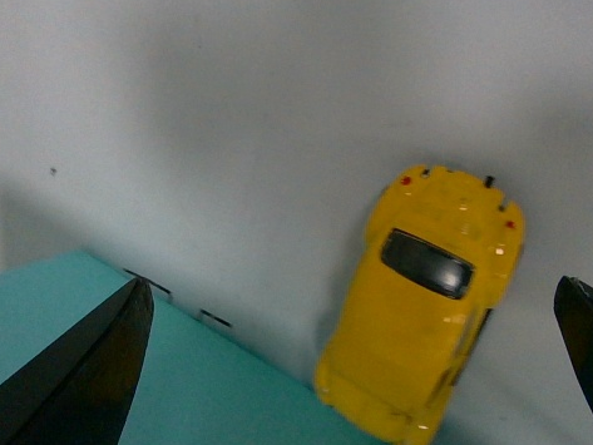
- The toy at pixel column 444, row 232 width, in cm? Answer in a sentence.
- The estimated width of the toy at pixel column 444, row 232 is 4 cm.
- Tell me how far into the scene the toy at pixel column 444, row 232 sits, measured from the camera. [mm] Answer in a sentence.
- From the viewpoint of this photo, the toy at pixel column 444, row 232 is 142 mm away.
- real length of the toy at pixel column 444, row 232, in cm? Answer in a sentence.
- The longest visible dimension of the toy at pixel column 444, row 232 is 9 cm.
